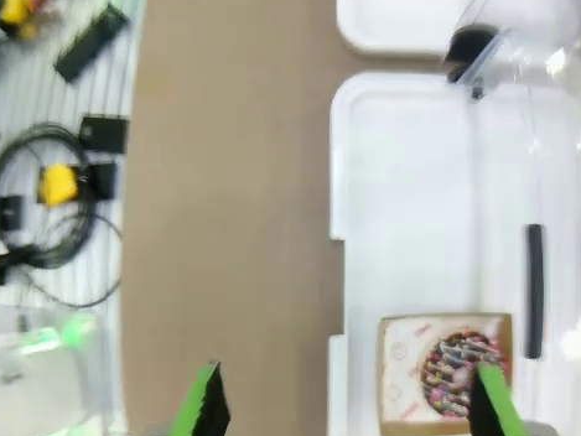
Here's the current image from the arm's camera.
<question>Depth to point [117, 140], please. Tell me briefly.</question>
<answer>Seen from the camera, point [117, 140] lies at a depth of 0.652 metres.</answer>
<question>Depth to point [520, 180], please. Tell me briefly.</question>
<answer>Seen from the camera, point [520, 180] lies at a depth of 0.457 metres.</answer>
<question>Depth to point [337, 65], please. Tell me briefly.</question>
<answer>Seen from the camera, point [337, 65] lies at a depth of 0.497 metres.</answer>
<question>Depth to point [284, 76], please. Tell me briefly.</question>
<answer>Seen from the camera, point [284, 76] lies at a depth of 0.501 metres.</answer>
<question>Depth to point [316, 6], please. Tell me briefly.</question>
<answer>Seen from the camera, point [316, 6] lies at a depth of 0.508 metres.</answer>
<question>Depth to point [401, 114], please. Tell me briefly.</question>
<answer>Seen from the camera, point [401, 114] lies at a depth of 0.474 metres.</answer>
